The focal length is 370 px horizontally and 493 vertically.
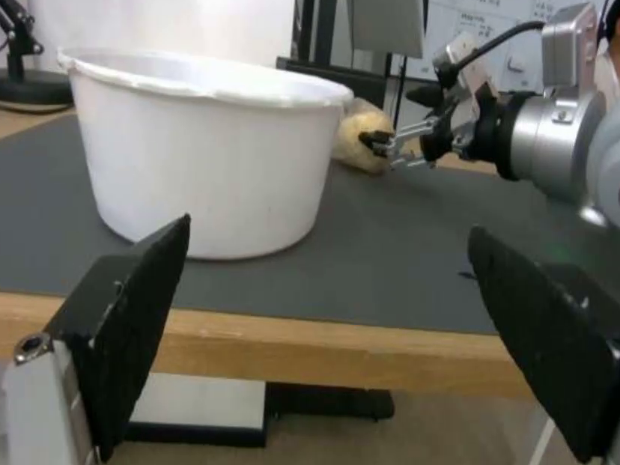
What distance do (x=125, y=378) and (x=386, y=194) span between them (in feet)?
1.309

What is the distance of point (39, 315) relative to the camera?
0.207 m

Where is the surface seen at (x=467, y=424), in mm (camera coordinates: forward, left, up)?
(1386, -601, -548)

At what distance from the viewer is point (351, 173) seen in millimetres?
508

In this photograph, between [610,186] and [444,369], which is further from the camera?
[610,186]

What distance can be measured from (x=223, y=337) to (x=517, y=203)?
439mm

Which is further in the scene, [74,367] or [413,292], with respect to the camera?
[413,292]

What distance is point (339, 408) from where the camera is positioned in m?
1.325

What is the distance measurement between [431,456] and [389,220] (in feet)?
3.597

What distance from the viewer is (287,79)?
15.32 inches

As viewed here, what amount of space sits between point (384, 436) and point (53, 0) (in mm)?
1322

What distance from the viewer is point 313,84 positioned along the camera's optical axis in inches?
14.48

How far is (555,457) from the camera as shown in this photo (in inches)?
48.88

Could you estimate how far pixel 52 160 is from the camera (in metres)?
0.381

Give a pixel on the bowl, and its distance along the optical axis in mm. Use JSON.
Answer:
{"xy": [202, 154], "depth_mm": 226}

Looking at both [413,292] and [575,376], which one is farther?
[413,292]

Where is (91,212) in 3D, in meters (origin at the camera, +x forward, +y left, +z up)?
(0.300, 0.184, 0.013)

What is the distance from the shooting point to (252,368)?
0.741 feet
